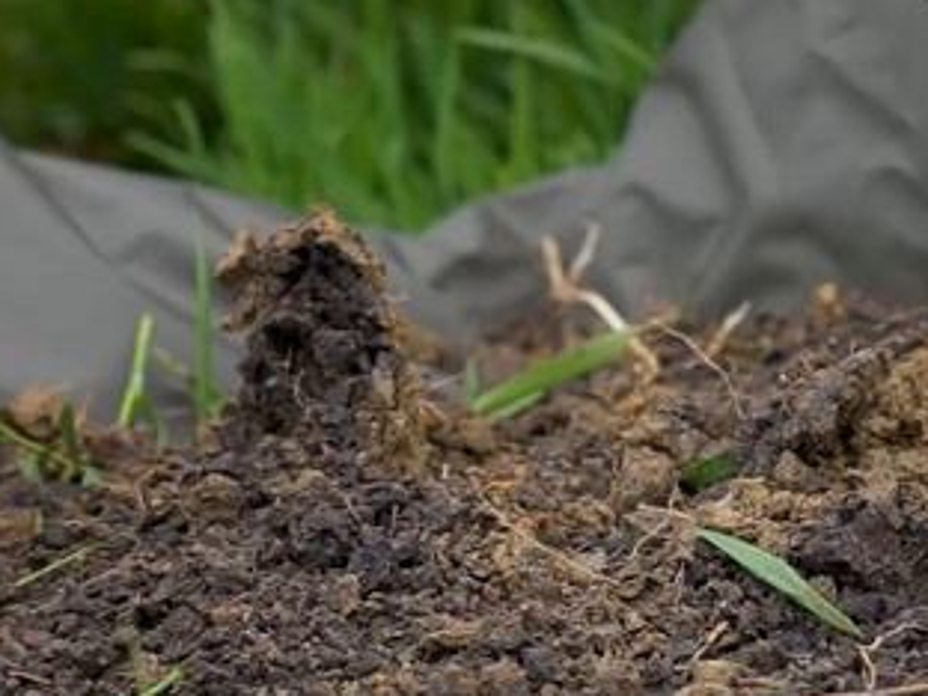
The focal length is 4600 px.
I'd like to know the width of the loose dirt clod @ (x=319, y=349).
Answer: Somewhere near 0.039 meters.
How big is the loose dirt clod @ (x=319, y=349) along its longest side?
Answer: I make the loose dirt clod @ (x=319, y=349) about 0.056 meters.
Guess how far the loose dirt clod @ (x=319, y=349) is from the lens.
Answer: It's roughly 1.063 meters from the lens.
